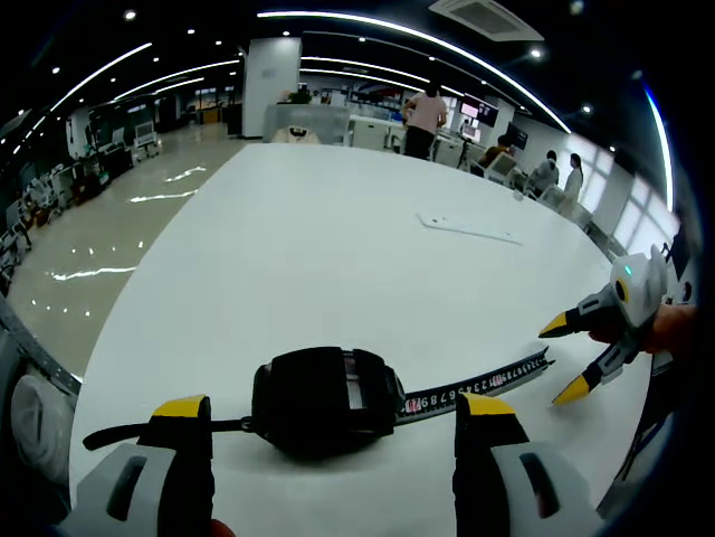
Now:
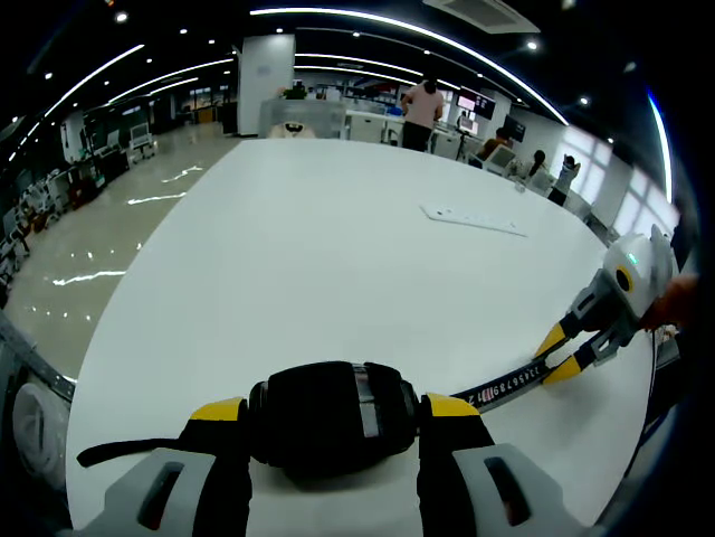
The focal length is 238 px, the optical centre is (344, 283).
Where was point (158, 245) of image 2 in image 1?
[165, 245]
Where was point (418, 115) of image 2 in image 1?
[421, 121]
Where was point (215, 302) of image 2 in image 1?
[221, 300]
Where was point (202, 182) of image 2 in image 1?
[209, 185]
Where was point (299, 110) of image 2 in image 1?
[304, 114]
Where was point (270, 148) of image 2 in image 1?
[275, 152]
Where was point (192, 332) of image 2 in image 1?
[199, 328]
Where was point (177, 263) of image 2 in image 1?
[184, 262]
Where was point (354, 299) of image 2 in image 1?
[352, 301]
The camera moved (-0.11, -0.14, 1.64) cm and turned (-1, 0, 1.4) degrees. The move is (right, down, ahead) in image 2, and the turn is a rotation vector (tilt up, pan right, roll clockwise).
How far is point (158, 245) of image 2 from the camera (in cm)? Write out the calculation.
In image 1: (165, 245)
Lens distortion: too large to triangulate
Estimated depth ≈ 25.2 cm
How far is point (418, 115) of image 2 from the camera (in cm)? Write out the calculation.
In image 1: (421, 121)
Lens distortion: too large to triangulate
Estimated depth ≈ 217.1 cm
